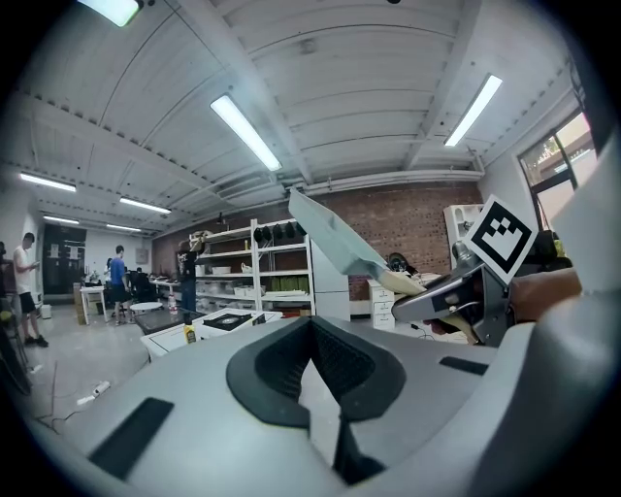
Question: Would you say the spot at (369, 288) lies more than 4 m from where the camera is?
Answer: no

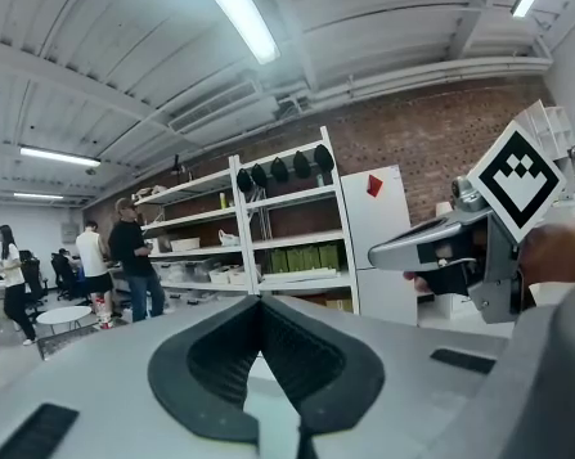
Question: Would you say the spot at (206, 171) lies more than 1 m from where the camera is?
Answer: yes

